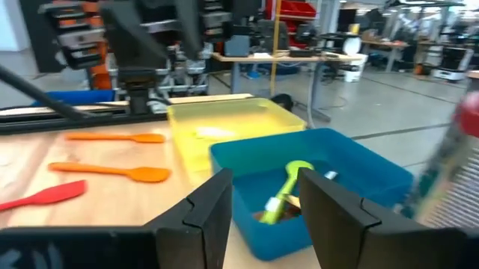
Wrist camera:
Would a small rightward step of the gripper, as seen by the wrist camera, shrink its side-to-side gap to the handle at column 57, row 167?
No.
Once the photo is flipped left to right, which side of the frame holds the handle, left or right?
Right.
